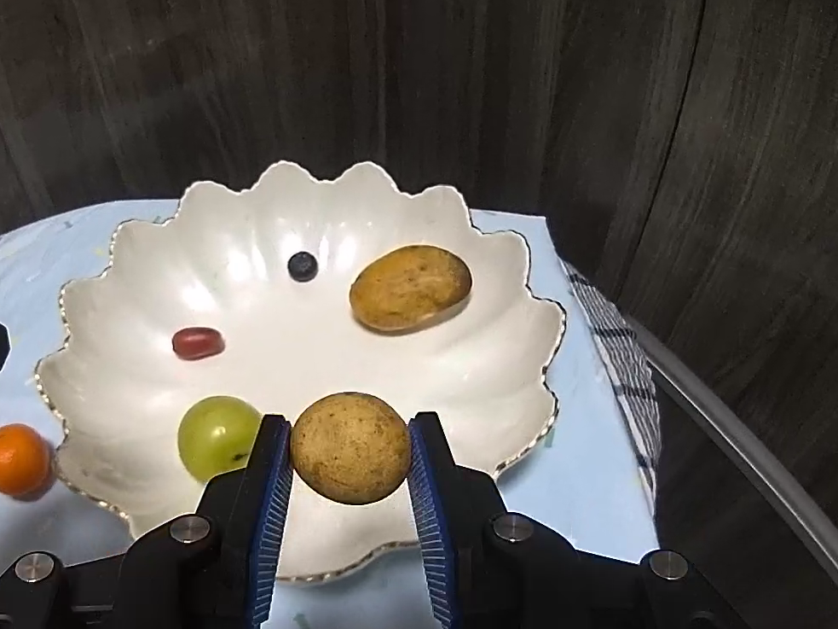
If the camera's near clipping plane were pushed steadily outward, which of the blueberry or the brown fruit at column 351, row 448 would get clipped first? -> the brown fruit
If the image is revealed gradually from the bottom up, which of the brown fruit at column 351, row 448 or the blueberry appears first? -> the brown fruit
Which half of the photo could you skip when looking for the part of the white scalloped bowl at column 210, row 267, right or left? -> right
